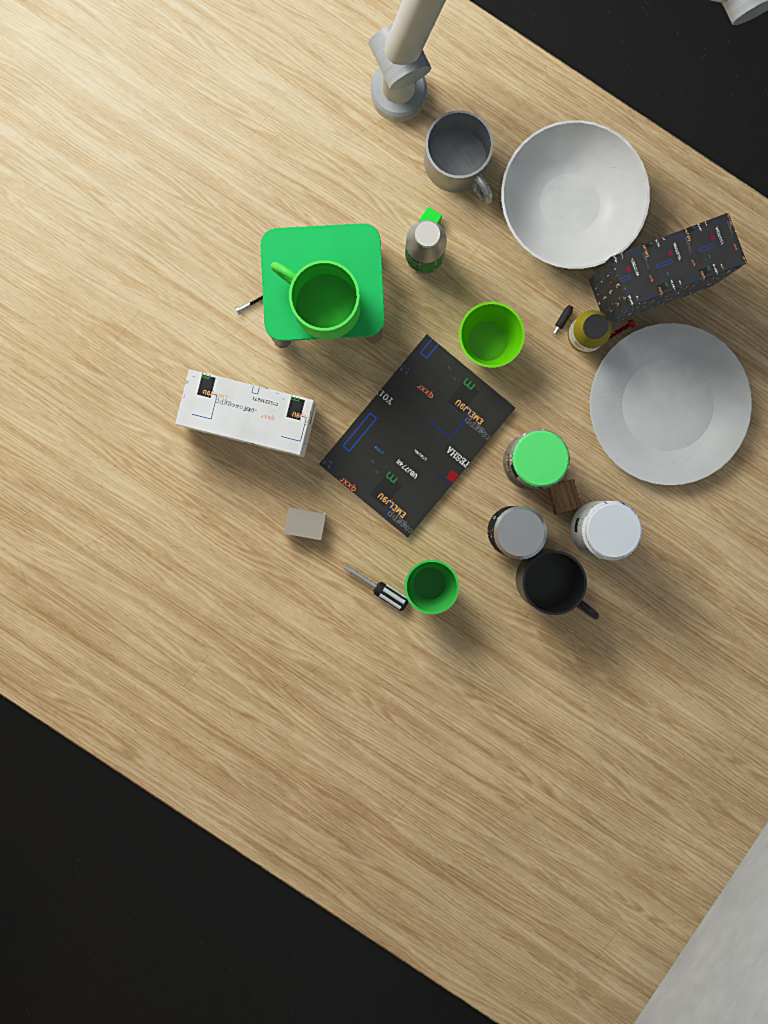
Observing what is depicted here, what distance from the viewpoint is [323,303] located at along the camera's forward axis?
185.7cm

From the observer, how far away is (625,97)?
2767mm

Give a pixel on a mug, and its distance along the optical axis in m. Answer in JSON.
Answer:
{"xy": [322, 297], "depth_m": 1.857}

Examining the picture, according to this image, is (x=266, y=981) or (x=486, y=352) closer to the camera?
(x=486, y=352)

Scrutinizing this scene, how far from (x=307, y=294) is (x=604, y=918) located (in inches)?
35.39

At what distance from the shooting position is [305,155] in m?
1.968

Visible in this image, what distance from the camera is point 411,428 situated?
195.9 cm

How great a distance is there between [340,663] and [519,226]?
0.615 metres

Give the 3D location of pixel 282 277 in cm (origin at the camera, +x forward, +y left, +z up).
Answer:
(183.0, 12.4, 28.6)

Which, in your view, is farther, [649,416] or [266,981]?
[266,981]

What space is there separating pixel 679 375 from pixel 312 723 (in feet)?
2.178

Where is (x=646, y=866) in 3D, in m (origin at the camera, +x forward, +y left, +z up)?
(1.973, -0.345, -0.466)

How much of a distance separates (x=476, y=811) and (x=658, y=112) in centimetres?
143.4

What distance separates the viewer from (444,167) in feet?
6.445

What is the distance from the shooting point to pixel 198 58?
6.456 ft

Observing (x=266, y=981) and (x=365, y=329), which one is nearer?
(x=365, y=329)

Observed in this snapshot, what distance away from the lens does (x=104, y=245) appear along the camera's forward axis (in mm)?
1969

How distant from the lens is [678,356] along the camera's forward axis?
6.443 feet
